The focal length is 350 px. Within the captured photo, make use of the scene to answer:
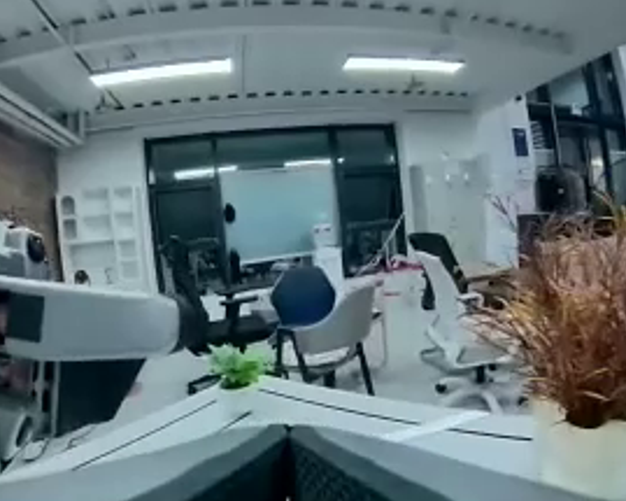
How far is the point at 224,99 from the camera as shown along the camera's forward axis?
399.6cm

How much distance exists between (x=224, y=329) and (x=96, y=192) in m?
2.761

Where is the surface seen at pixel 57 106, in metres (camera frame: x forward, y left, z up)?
(3.270, 2.864, 1.652)

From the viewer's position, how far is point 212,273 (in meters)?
4.155

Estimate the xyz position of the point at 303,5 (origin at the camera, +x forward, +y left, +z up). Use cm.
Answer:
(243.2, 5.6, 189.8)

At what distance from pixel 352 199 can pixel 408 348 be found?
2192 mm

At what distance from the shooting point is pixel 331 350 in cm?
148.1

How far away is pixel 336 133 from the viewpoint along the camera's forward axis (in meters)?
4.308

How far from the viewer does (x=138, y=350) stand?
0.146 metres

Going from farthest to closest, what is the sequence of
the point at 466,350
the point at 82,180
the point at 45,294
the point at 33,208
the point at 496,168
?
the point at 496,168
the point at 82,180
the point at 33,208
the point at 466,350
the point at 45,294

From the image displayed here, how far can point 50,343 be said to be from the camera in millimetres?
130

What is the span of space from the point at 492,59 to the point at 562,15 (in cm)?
93.6

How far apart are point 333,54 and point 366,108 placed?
109.7cm

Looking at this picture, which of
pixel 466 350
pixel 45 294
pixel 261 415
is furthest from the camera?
pixel 466 350

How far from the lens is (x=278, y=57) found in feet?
10.555

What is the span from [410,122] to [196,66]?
8.949 feet

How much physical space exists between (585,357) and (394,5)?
123.60 inches

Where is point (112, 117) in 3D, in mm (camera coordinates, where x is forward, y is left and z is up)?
(3748, 2394, 1617)

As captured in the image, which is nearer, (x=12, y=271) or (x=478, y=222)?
(x=12, y=271)

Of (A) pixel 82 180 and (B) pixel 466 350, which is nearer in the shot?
(B) pixel 466 350

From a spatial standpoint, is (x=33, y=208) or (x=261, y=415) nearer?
(x=261, y=415)

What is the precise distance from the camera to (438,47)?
3182mm

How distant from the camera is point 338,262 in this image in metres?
4.047
